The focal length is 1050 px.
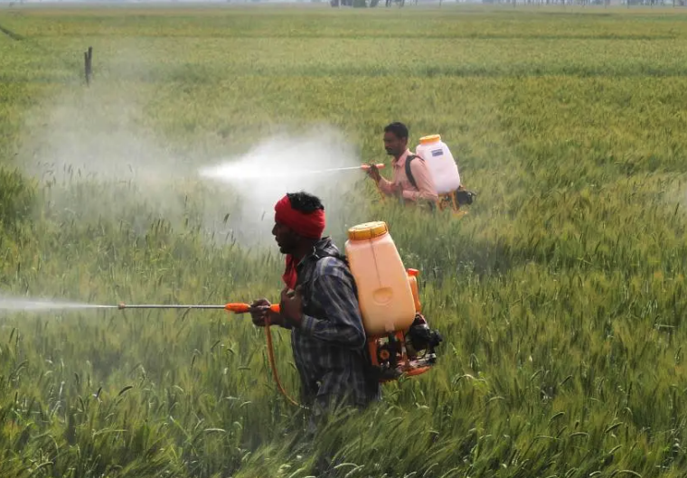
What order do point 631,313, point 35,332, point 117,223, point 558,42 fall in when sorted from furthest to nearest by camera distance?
point 558,42, point 117,223, point 631,313, point 35,332

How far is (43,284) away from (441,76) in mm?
24057

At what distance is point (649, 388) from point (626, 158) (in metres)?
9.19

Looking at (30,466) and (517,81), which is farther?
(517,81)

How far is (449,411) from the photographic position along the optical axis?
14.2 feet

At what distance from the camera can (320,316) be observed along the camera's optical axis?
12.6 feet

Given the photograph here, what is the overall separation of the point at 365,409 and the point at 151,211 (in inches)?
202

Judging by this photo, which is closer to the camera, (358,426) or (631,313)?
(358,426)

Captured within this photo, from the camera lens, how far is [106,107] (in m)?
18.9

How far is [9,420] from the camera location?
3737 millimetres

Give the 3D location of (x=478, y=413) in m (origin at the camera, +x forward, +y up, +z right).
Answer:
(4.23, -0.70, 0.54)

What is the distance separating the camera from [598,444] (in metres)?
4.11

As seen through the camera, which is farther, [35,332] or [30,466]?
[35,332]

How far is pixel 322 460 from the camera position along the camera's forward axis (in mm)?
3873

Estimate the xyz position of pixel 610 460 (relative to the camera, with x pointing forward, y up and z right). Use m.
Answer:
(4.06, -0.85, 1.03)

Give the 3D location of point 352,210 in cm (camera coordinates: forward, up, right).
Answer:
(899, 24, 7)

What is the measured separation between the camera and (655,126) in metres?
17.3

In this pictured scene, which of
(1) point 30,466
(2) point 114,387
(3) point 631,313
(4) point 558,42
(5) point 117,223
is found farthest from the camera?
(4) point 558,42

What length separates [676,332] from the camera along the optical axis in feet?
18.4

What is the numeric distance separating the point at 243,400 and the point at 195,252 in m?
3.29

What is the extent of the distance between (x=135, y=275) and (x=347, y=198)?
11.0ft

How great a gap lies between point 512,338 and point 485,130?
11229 mm

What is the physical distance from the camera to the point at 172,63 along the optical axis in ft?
112
